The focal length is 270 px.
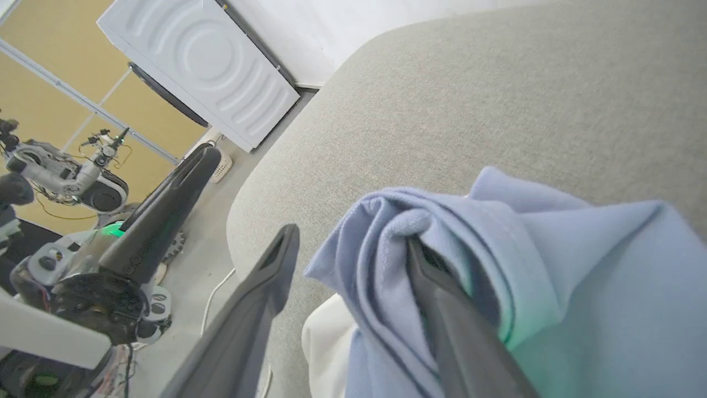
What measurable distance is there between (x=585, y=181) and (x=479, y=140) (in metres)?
0.076

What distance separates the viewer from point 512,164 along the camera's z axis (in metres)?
0.185

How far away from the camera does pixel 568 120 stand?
0.602 ft

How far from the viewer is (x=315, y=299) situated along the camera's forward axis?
223 mm

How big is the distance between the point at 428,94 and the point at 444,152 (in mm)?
89

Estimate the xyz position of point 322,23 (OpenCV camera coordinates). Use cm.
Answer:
(-8.7, -51.1, 79.2)

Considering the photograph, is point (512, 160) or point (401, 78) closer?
point (512, 160)

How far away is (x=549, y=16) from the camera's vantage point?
26.6 cm

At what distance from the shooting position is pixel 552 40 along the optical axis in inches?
9.51

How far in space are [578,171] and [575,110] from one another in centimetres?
5.4

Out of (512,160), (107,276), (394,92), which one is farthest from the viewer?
(394,92)

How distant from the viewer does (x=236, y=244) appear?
32.6 centimetres

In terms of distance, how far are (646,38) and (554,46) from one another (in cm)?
6.3

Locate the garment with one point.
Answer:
(580, 265)

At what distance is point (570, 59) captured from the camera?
0.707 ft

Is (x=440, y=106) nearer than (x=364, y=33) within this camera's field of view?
Yes

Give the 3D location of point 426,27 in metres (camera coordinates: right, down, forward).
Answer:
(0.107, -0.243, 0.387)

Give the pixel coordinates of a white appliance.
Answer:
[203, 67]

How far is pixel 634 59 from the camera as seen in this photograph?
0.186 metres
